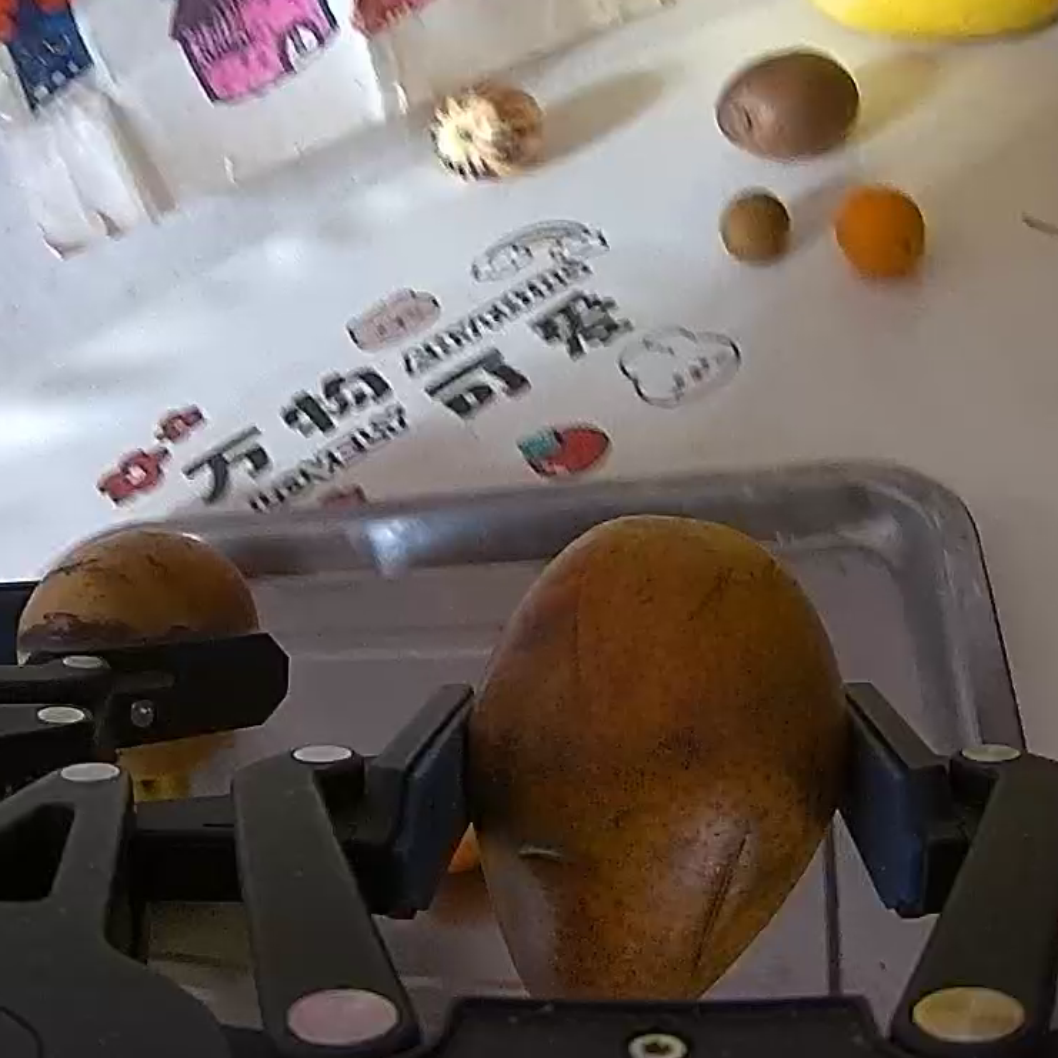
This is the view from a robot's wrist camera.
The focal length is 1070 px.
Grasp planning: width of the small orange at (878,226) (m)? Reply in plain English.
The estimated width of the small orange at (878,226) is 0.034m.
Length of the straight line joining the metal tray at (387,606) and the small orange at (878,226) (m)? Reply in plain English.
The direct distance between the metal tray at (387,606) and the small orange at (878,226) works out to 0.218m.
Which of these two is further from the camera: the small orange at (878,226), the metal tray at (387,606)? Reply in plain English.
Of the pair the small orange at (878,226) and the metal tray at (387,606), the one farther out is the small orange.
